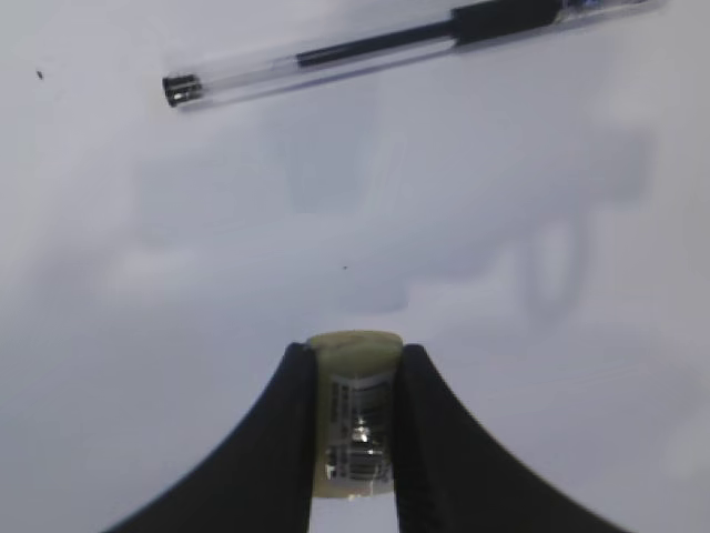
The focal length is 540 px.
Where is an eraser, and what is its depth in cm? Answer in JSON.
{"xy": [352, 426], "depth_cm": 10.5}
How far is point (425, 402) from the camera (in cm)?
9.0
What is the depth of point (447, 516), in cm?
6.1
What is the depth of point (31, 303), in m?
0.16
